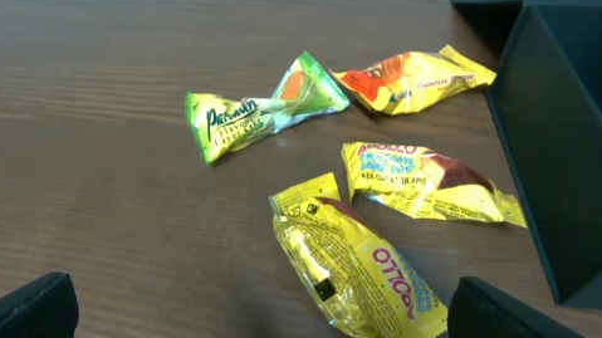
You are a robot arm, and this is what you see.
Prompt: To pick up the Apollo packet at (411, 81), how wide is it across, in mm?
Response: Approximately 44 mm.

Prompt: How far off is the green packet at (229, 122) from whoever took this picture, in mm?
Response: Approximately 293 mm.

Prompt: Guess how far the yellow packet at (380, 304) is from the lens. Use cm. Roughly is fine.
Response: Approximately 20 cm.

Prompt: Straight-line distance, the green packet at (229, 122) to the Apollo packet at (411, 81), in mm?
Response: Approximately 143 mm.

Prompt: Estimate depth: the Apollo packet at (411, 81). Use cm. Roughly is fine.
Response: Approximately 31 cm.

